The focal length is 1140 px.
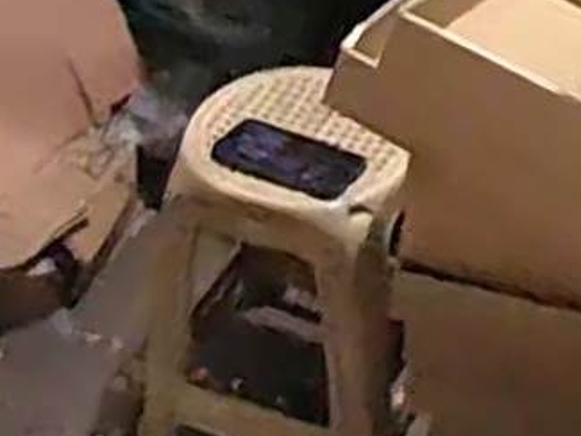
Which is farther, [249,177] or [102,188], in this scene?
[102,188]

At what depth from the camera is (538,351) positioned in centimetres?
130.3

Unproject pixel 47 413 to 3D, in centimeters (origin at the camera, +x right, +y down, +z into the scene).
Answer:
(-33.4, 26.9, 155.5)

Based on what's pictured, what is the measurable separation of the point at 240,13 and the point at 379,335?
2.188 ft

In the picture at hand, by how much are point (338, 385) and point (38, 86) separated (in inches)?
28.09

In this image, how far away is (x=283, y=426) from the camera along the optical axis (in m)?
1.407

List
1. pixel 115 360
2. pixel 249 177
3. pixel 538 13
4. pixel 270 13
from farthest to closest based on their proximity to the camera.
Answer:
1. pixel 270 13
2. pixel 115 360
3. pixel 249 177
4. pixel 538 13

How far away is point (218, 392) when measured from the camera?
1436 millimetres

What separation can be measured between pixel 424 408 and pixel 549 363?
0.161 m

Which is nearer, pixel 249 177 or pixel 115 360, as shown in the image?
pixel 249 177

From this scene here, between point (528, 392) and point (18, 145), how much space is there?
2.866 ft

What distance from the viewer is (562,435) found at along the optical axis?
128.2cm

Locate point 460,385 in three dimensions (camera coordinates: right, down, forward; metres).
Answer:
(0.201, 0.198, 1.342)

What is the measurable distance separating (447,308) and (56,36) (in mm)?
780

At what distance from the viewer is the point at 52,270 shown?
1.632m

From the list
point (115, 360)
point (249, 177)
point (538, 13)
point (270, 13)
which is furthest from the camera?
point (270, 13)

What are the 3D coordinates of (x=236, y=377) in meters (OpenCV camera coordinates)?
(-0.068, 0.203, 1.436)

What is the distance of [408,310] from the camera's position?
1375mm

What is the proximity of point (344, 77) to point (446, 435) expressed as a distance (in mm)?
709

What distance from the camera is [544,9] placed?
93.9 centimetres

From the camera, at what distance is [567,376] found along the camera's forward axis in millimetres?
1280

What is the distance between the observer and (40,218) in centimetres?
164.6
